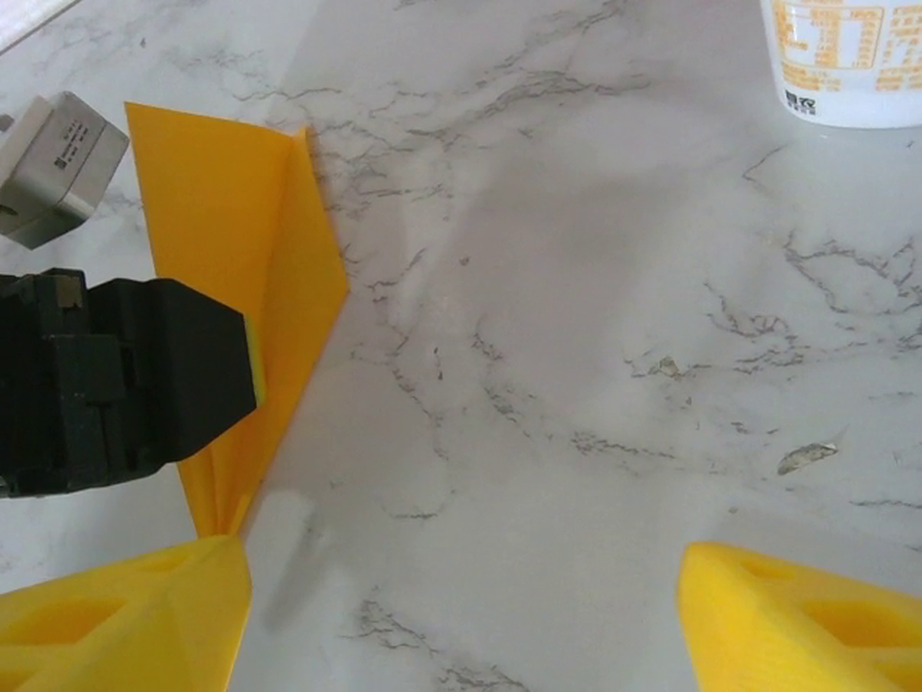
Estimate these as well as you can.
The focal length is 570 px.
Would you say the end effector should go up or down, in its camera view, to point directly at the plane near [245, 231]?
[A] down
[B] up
B
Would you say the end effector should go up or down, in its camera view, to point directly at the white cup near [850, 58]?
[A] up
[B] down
A
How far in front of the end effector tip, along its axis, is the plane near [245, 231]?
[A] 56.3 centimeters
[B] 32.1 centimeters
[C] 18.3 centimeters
C
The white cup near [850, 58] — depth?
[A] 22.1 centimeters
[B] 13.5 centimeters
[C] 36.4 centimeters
B
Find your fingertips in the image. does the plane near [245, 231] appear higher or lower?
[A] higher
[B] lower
A
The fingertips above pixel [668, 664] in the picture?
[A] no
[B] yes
B
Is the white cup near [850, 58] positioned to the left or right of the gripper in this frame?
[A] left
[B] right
B
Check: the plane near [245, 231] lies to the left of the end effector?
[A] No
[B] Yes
B
